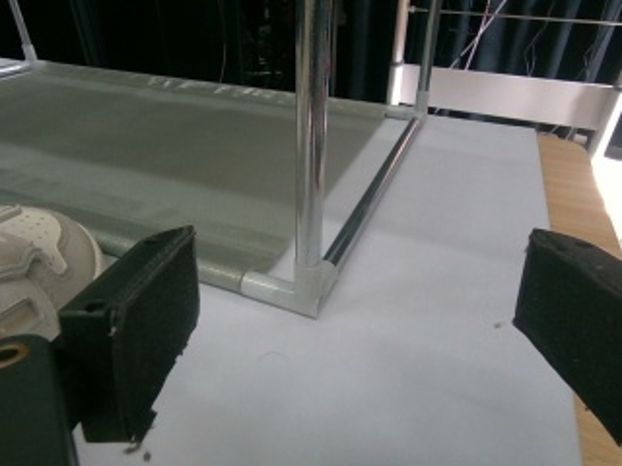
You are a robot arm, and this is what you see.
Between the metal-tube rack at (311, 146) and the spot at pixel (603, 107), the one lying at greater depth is the spot at pixel (603, 107).
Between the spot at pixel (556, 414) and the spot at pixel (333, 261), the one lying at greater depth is the spot at pixel (333, 261).
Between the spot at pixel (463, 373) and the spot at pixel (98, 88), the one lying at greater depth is the spot at pixel (98, 88).
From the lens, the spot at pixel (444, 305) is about 7 inches away.
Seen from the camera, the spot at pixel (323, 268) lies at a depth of 8 inches.
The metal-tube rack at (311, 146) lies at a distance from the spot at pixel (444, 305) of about 4 inches.
